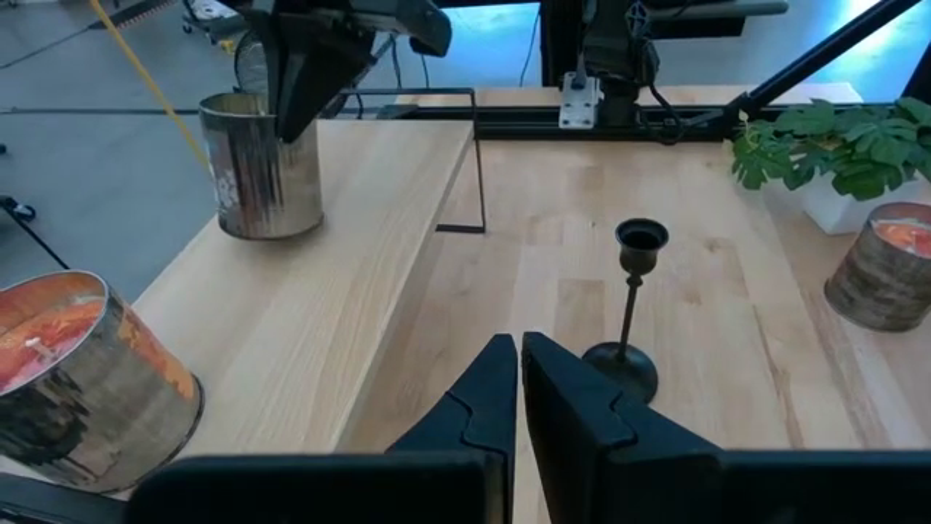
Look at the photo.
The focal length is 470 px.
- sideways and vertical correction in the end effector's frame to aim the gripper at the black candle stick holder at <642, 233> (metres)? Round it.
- Right by 0.10 metres, then down by 0.03 metres
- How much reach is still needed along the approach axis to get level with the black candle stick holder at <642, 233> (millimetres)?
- 198 millimetres
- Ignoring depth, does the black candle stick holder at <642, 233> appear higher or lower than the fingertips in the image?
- Higher
